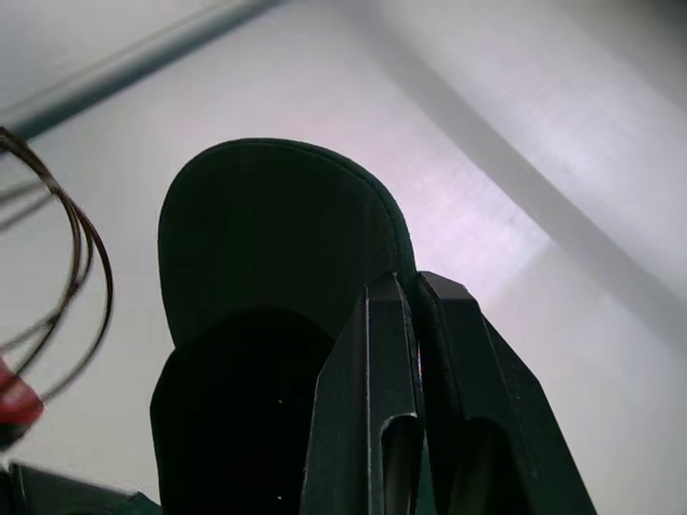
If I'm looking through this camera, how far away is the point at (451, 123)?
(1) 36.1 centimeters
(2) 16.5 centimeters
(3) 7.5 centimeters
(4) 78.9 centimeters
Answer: (4) 78.9 centimeters
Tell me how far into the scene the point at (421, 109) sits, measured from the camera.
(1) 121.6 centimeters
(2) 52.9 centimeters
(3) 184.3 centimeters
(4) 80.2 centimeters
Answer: (4) 80.2 centimeters
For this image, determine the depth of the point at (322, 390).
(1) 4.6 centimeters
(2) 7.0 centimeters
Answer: (2) 7.0 centimeters
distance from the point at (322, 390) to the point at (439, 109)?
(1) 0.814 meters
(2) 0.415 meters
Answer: (1) 0.814 meters
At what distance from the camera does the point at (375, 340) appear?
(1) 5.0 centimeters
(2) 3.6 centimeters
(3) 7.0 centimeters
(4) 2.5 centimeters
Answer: (3) 7.0 centimeters
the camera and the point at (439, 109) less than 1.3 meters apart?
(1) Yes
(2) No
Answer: (1) Yes
